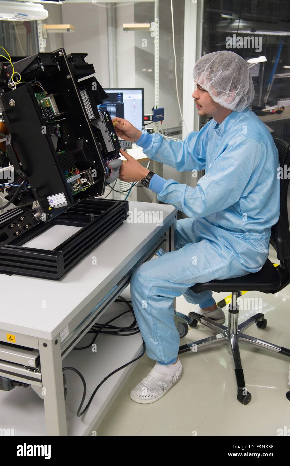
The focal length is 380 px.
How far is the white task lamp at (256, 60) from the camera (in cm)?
308.2
